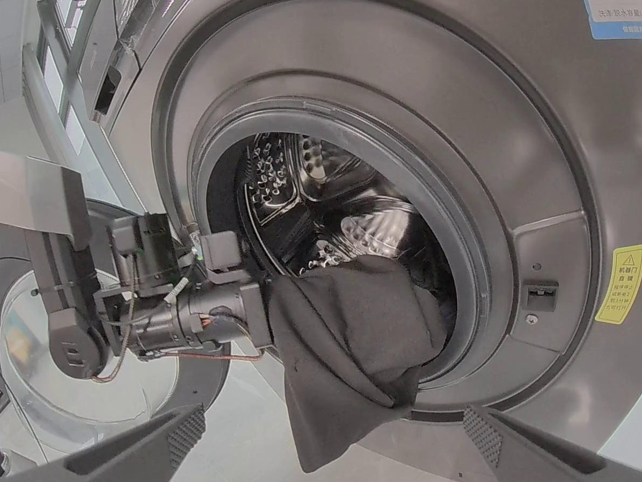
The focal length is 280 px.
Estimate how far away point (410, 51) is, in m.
0.108
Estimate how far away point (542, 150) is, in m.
0.103
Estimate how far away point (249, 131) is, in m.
0.189
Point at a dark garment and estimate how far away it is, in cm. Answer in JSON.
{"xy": [354, 329], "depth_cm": 20.0}
